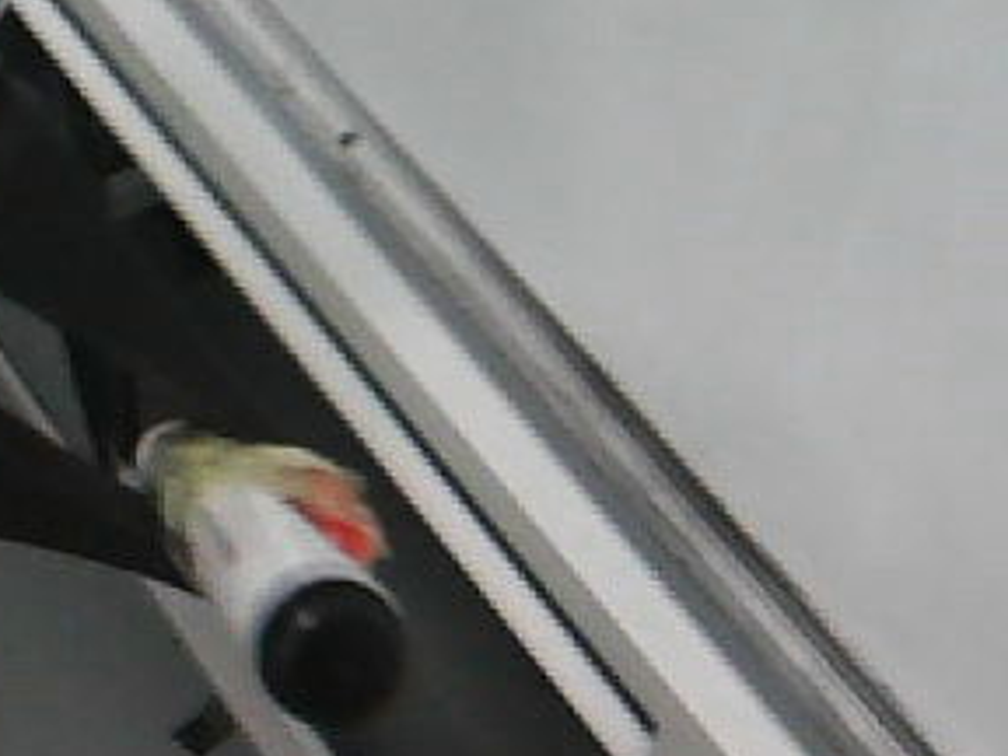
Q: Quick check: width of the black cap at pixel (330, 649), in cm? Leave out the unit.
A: 1.5
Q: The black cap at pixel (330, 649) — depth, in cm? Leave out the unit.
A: 17.8
